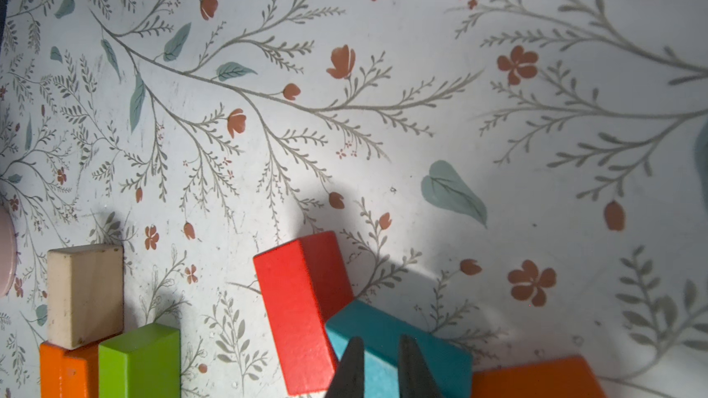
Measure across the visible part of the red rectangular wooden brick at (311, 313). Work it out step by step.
True size ≈ 3.3 cm
Endpoints: (270, 324), (346, 305)
Size in the image = √((346 − 270)² + (324 − 305)²) = 78 px
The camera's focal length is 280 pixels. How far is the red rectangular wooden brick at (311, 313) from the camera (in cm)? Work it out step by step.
Distance = focal length × true size ÷ size in the image = 280 × 3.3 ÷ 78 = 11.8 cm
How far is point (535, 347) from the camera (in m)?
0.109
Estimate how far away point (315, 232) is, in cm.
14.5
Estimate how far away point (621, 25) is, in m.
0.098
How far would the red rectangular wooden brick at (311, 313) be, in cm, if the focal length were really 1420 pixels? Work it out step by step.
Distance = focal length × true size ÷ size in the image = 1420 × 3.3 ÷ 78 = 60.1 cm
